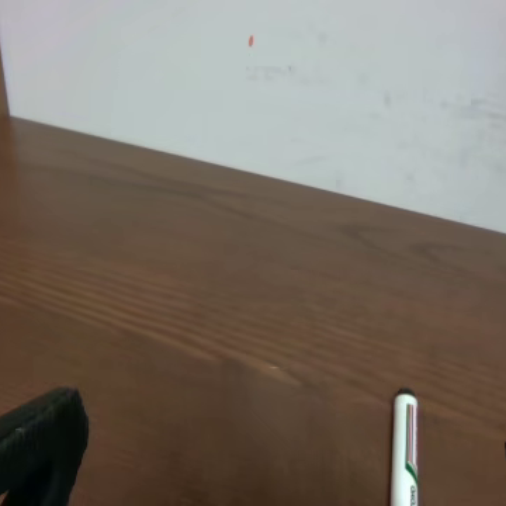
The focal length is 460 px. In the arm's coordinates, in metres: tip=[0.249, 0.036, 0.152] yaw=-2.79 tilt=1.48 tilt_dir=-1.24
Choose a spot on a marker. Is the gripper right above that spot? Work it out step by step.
Marker: at (405, 471)
Going straight down, the gripper lands: below the picture
Gap right in the picture ≈ 0.090 m
Gap up in the picture ≈ 0.094 m
Picture right, in the arm's axes = (cos(yaw), sin(yaw)) = (cos(-2.79), sin(-2.79)) = (-0.939, -0.344)
Picture up, in the arm's axes = (-sin(yaw), cos(yaw)) = (0.344, -0.939)
Move = gap right × picture right + gap up × picture up = 0.090 × (-0.939, -0.344) + 0.094 × (0.344, -0.939) = (-0.052, -0.119) m
New position = tip + move = (0.249, 0.036) + (-0.052, -0.119) = (0.197, -0.083) m
Length of the move = √((-0.052)² + (-0.119)²) = 0.130 m
Lined up (within 0.02 m)? 0.130 ≥ 0.02, so no
